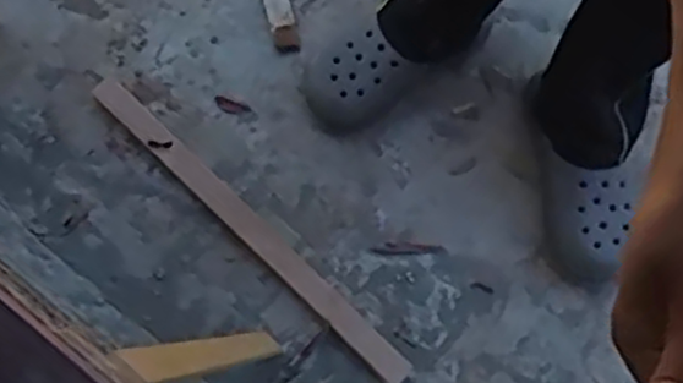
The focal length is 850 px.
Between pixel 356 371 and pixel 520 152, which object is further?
pixel 520 152

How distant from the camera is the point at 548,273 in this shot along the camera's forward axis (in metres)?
1.00

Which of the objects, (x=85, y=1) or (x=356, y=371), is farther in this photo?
(x=85, y=1)

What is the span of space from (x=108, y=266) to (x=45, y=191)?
0.12 m

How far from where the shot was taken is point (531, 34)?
3.617 ft

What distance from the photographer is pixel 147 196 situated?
38.87 inches

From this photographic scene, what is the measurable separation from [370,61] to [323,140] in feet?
0.36

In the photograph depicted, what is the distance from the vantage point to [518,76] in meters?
1.09

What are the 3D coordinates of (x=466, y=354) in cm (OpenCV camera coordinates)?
(14.3, 18.6, 97.4)

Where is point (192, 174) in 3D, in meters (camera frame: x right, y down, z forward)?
(-0.177, -0.020, 0.998)

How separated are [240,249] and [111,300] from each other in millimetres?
157

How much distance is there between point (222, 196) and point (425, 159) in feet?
0.82

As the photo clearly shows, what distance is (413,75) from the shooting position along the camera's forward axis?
1.01 meters

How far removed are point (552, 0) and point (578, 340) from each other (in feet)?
1.44

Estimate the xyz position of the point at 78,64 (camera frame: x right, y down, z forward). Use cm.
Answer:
(-32.7, -15.9, 103.7)

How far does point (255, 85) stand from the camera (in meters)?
1.04

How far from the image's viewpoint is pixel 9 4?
1.05 metres

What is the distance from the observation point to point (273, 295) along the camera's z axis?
0.96 metres

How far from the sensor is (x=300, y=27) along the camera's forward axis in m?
1.06

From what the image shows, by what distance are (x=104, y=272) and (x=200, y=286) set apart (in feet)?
0.36
